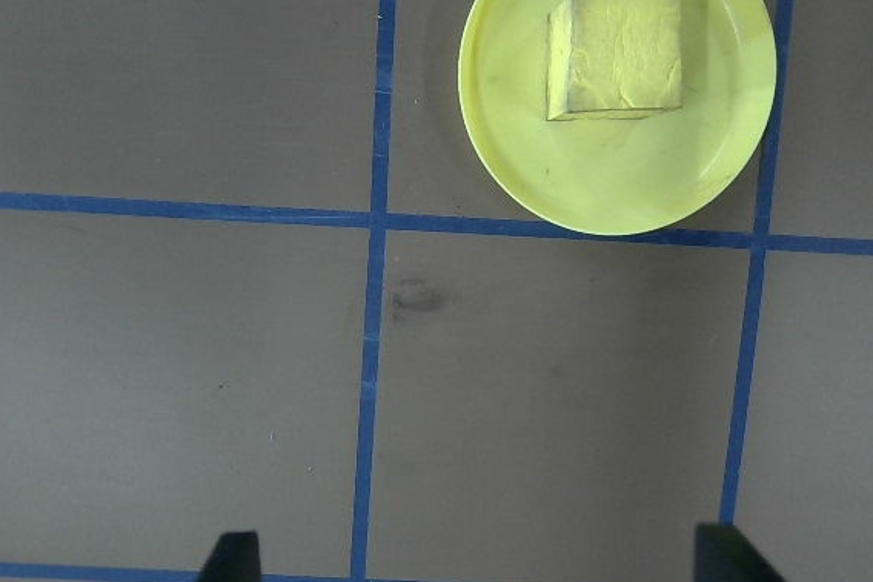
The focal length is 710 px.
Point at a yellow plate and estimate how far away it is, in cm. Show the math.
Pixel: (610, 178)
Edge pixels: (458, 72), (775, 72)
Size in the image = 775 - 458 = 317 px
Real size ≈ 18.3 cm
Depth = focal length · real size / size in the image = 710 · 18.3 / 317 = 41.0 cm
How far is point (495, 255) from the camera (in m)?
0.437
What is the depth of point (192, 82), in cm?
41.9
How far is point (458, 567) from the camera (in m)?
0.462
